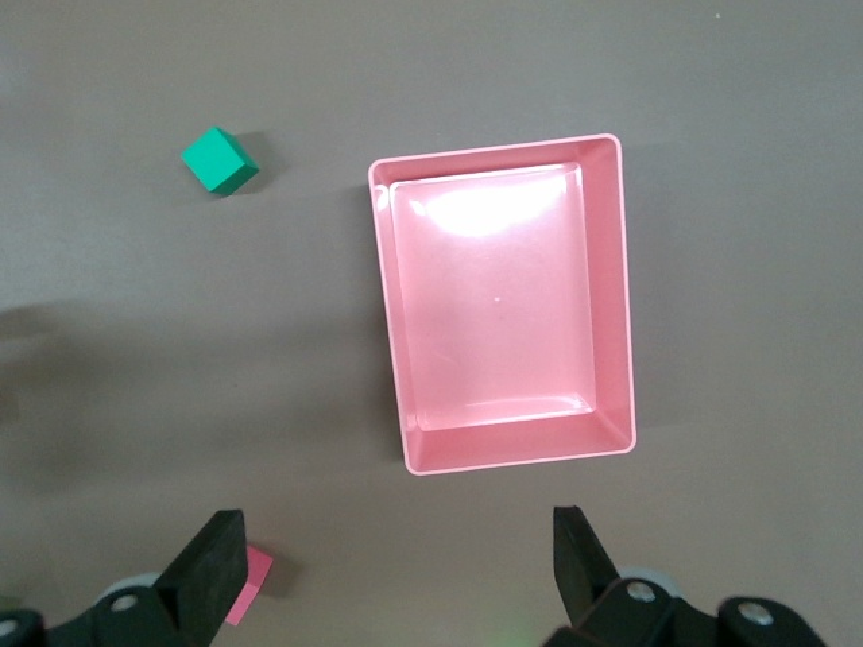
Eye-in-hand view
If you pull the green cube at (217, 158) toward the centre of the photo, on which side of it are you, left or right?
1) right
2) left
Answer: 1
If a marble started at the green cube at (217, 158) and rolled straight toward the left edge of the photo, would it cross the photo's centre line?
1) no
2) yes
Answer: 1
